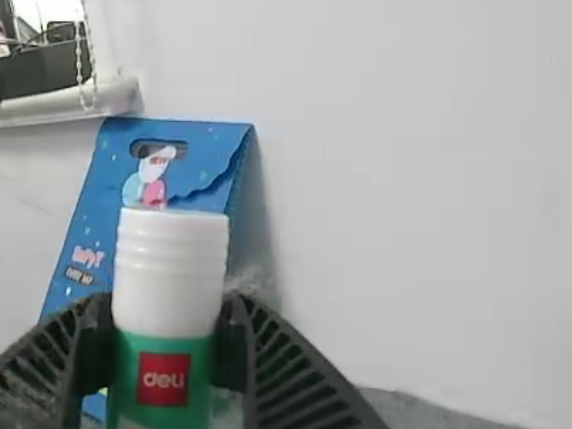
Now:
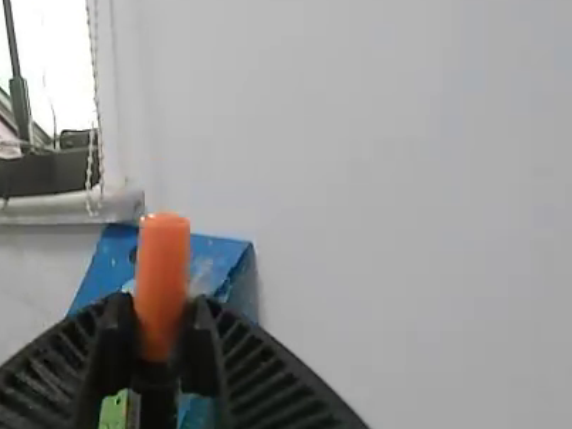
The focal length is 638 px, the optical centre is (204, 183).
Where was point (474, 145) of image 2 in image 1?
out of view
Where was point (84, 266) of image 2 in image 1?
[85, 163]
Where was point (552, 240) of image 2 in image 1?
[571, 95]
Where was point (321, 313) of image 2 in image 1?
[329, 190]
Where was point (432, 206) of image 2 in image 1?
[442, 69]
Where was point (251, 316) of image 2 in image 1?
[259, 199]
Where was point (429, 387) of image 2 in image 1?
[442, 254]
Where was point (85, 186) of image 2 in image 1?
[77, 80]
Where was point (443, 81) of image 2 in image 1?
out of view
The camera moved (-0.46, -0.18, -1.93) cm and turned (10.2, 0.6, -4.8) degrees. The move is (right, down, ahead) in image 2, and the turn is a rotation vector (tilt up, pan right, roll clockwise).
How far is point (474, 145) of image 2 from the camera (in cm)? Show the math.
Match in image 1: out of view, so can't triangulate
Depth ≈ 40.5 cm
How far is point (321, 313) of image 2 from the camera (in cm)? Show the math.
Match in image 1: (329, 190)
Lens distortion: small
Corrected for the turn = (329, 190) rotated by (-10.2, -0.6, 4.8) degrees = (319, 315)
Disparity in x = 319 - 321 = -2 px, too small to triangulate
Depth ≈ 49.3 cm
